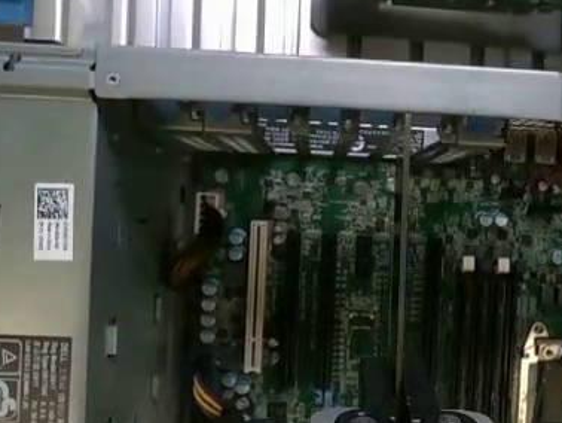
Seen from the camera, the surface at (x=284, y=374) lies at a depth of 349 millimeters.
From where the picture was taken, the surface at (x=420, y=197) is about 345 millimeters away.
The distance between the lens and the surface at (x=85, y=69) is 201 millimeters.
The straight-line distance between the surface at (x=85, y=69) and the surface at (x=495, y=131) is 157 millimeters.
The depth of the surface at (x=64, y=361) is 206 millimeters.
The distance from the camera to the surface at (x=18, y=161) is 205 millimeters.
